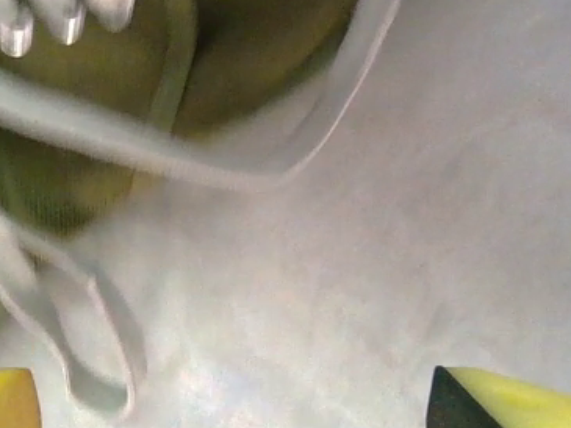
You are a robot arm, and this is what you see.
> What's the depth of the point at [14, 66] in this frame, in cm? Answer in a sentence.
I'd estimate 13.4 centimeters.
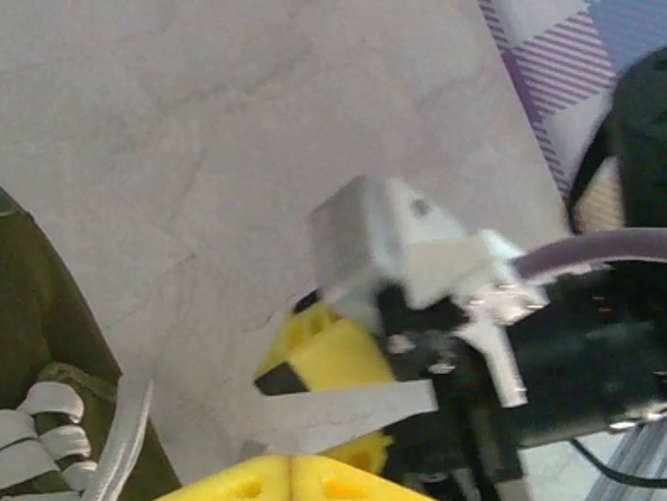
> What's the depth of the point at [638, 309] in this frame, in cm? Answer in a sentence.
I'd estimate 23.1 centimeters.
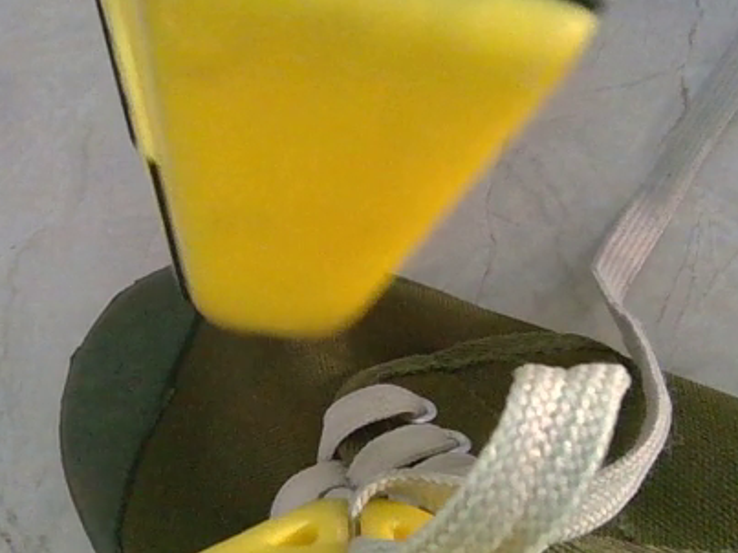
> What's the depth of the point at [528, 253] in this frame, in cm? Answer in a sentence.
I'd estimate 20.8 centimeters.
